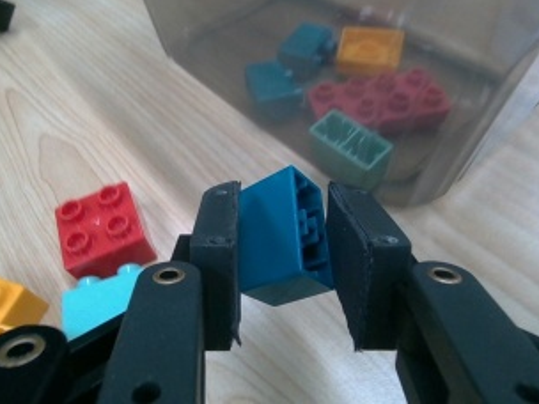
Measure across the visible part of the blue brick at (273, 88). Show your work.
True size ≈ 2.7 cm
Opposite edges: (257, 64), (291, 115)
Size in pixels = √((291 - 257)² + (115 - 64)²) = 61 px
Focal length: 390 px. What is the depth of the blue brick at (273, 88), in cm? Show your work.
Depth = focal length × true size / size in pixels = 390 × 2.7 / 61 = 17.3 cm
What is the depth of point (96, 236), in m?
0.15
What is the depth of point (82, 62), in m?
0.26
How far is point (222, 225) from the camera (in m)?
0.08
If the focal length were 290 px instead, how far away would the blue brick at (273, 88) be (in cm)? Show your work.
Depth = focal length × true size / size in pixels = 290 × 2.7 / 61 = 12.8 cm
